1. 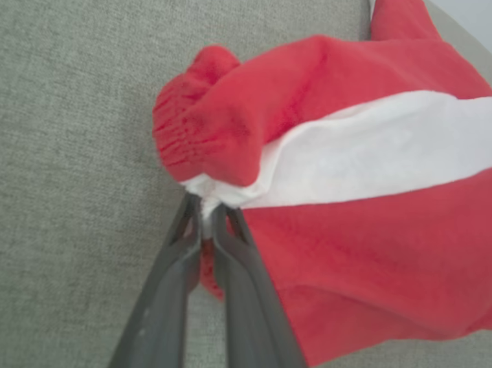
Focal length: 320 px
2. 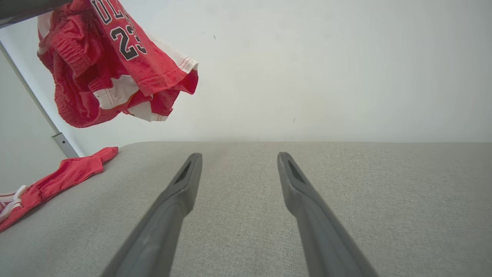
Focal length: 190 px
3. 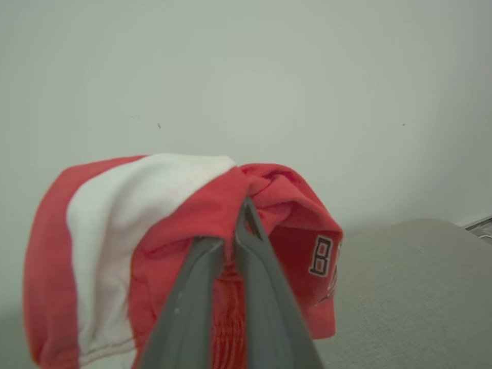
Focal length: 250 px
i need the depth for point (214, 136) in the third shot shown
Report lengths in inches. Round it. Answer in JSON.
{"result_in": 17}
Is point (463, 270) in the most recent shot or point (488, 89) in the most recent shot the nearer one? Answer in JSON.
{"result": "point (463, 270) in the most recent shot"}
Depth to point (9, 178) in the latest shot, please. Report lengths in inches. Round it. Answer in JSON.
{"result_in": 13}
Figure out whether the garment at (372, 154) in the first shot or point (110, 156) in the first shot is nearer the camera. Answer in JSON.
{"result": "point (110, 156) in the first shot"}
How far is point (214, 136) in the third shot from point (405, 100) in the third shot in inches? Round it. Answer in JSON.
{"result_in": 17}
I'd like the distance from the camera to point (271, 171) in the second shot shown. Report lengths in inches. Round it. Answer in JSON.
{"result_in": 13}
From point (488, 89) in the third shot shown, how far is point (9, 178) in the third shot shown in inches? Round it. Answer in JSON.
{"result_in": 40}
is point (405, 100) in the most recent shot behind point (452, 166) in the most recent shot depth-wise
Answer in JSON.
{"result": false}
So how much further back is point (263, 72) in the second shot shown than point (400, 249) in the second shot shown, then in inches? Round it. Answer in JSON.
{"result_in": 12}
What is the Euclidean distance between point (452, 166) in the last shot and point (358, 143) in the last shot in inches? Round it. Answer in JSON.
{"result_in": 15}
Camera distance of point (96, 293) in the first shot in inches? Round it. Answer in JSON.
{"result_in": 4}
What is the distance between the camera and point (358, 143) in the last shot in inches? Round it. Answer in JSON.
{"result_in": 22}
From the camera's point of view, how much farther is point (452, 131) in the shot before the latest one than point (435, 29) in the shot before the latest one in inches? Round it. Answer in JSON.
{"result_in": 3}
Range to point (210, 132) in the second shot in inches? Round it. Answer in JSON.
{"result_in": 25}
